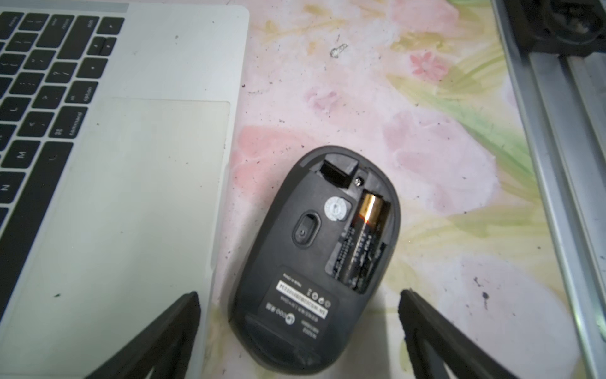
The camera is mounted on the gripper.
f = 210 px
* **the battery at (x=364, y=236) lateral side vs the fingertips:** right
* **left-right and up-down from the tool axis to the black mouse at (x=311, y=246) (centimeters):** right 0.5; up 2.6
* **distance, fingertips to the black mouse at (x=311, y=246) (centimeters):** 2.7
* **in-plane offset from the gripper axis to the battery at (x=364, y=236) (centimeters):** right 2.8; up 2.7
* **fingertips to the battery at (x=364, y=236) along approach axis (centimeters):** 1.1
